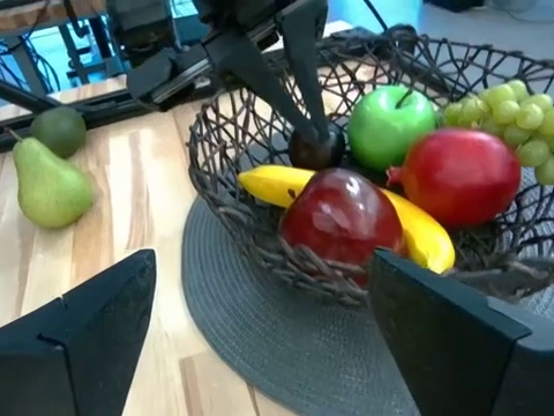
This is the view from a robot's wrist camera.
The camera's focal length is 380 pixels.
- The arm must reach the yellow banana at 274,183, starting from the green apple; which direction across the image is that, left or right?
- Left
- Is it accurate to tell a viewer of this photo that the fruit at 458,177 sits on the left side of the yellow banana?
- No
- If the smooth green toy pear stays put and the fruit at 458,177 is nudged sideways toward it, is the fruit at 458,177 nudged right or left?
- Left
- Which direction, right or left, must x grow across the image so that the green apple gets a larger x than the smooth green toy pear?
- Right
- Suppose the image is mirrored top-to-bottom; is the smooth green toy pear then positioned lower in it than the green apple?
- No
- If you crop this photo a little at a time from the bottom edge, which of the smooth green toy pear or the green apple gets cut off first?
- The smooth green toy pear
